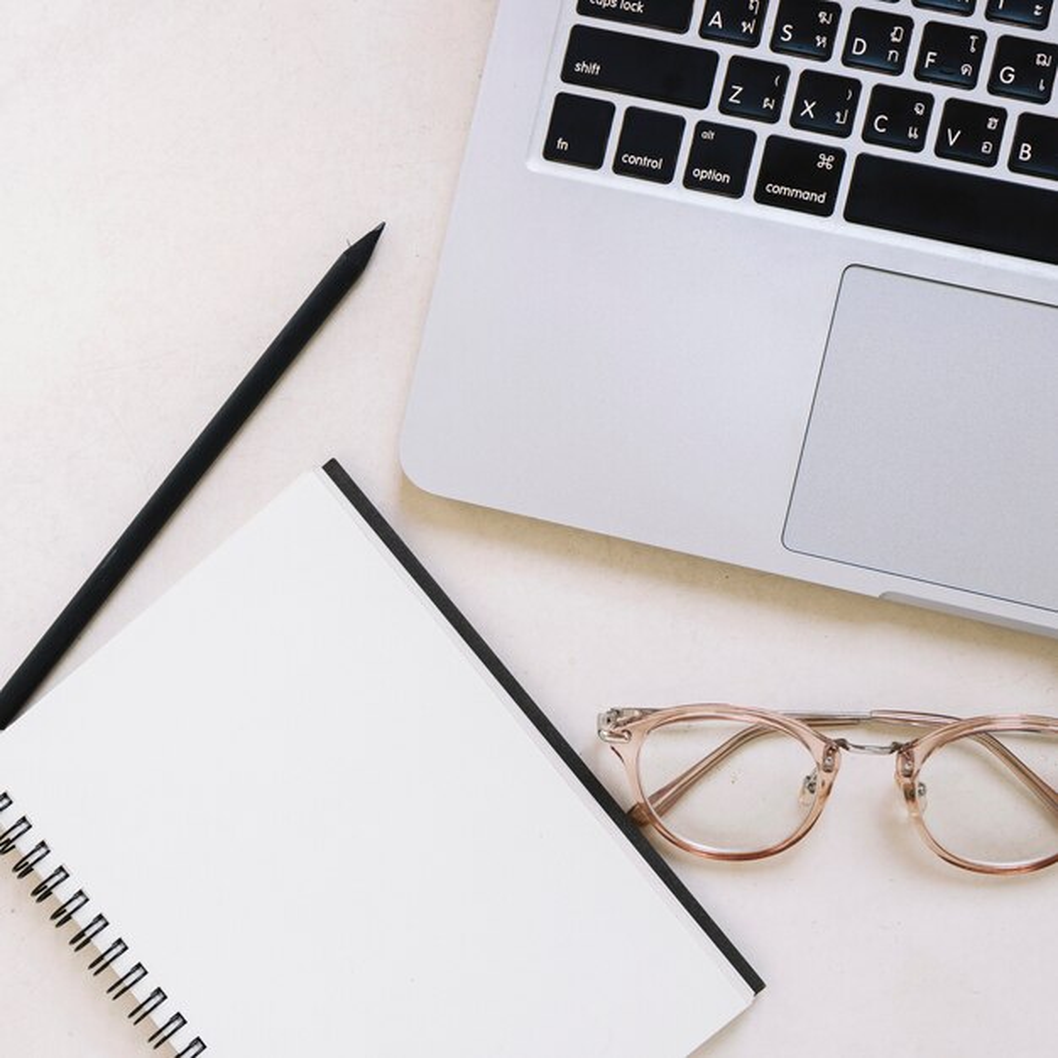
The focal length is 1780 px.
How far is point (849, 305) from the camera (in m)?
0.449
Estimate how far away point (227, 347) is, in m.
0.493
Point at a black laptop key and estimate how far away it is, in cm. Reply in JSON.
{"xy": [639, 66], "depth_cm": 44.4}
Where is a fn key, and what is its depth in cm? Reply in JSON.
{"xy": [578, 130], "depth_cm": 45.0}
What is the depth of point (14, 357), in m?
0.496
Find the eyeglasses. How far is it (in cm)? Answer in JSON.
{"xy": [801, 763], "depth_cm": 47.6}
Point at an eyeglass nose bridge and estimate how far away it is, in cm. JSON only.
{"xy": [869, 747], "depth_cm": 47.2}
